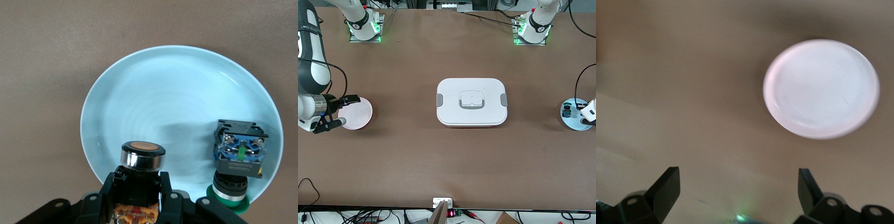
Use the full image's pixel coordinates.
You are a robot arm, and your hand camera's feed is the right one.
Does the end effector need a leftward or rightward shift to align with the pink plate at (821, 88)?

right

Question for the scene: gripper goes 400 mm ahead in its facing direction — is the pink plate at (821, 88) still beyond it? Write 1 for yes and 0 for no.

0

